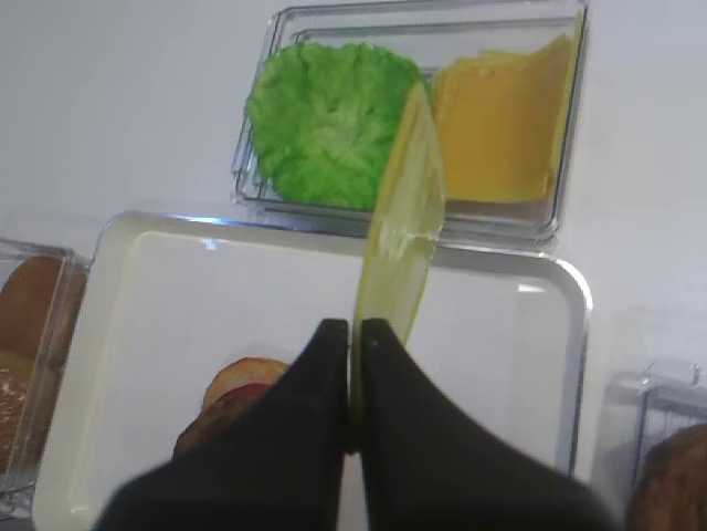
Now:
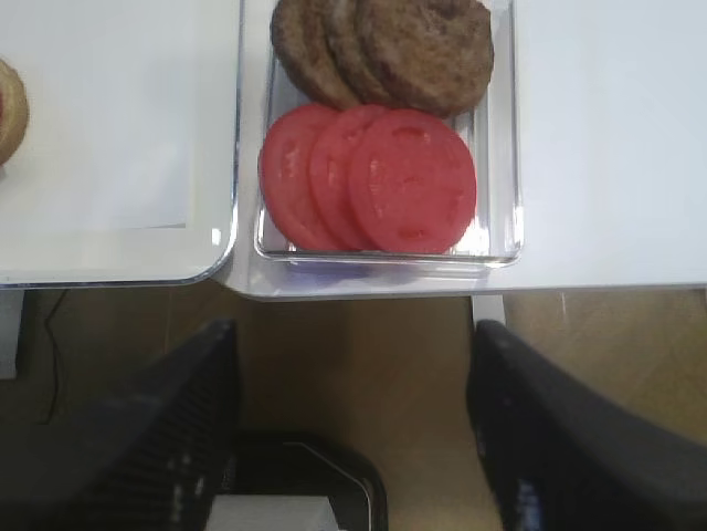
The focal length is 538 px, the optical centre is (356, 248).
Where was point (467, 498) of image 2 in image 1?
out of view
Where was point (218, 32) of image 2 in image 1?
[532, 403]
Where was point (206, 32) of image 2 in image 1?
[517, 399]
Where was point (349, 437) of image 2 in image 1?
out of view
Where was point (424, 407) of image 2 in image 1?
out of view
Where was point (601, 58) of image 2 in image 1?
out of view
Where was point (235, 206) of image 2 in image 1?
out of view
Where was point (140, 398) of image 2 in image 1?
on the gripper
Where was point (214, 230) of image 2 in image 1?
out of view
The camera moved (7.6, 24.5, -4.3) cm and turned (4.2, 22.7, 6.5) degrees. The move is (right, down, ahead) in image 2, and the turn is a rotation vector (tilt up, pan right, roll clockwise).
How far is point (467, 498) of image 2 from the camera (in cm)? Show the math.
In image 1: out of view, so can't triangulate
Depth: about 110.4 cm
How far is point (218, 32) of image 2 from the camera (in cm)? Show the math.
In image 1: (532, 403)
Lens distortion: small
Without the rotation = (532, 403) rotated by (-4.2, -22.7, -6.5) degrees = (333, 429)
Disparity in y = 429 - 32 = 397 px
Pixels from centre = 429 - 248 = 181 px
Depth = (focal length * move down - pixels from centre * move ahead) / disparity = (538 * 24.5 - 181 * (-4.3)) / 397 = (13181 - (-778.3)) / 397 = 13959.3 / 397 = 35.2 cm
